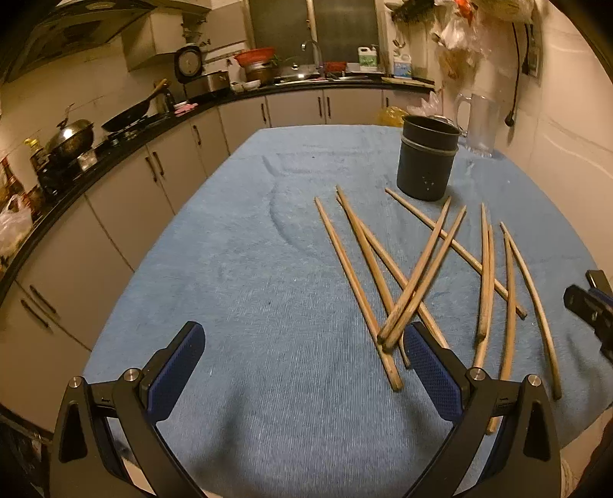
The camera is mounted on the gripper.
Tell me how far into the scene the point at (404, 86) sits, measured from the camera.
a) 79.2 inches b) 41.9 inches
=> b
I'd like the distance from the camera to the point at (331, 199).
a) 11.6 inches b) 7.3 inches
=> a
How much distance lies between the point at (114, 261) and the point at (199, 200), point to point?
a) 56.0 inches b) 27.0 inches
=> b
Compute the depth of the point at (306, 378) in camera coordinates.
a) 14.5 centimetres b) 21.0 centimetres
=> a
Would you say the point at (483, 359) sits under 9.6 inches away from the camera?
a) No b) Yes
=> b
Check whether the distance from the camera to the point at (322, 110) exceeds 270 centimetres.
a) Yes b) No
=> b
